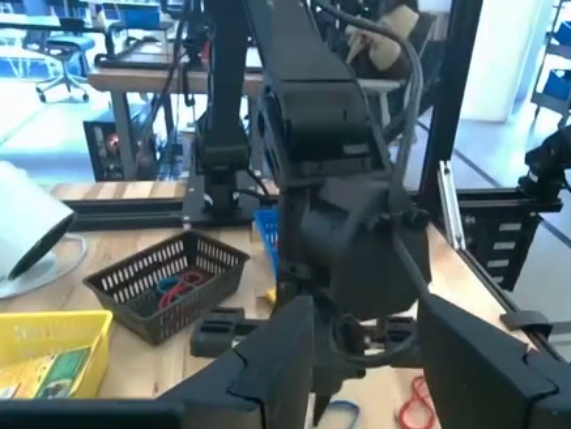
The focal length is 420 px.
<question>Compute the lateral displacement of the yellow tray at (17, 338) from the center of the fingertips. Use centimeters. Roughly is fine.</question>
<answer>32 cm left</answer>
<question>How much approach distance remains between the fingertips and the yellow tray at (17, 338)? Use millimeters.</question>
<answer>~253 mm</answer>
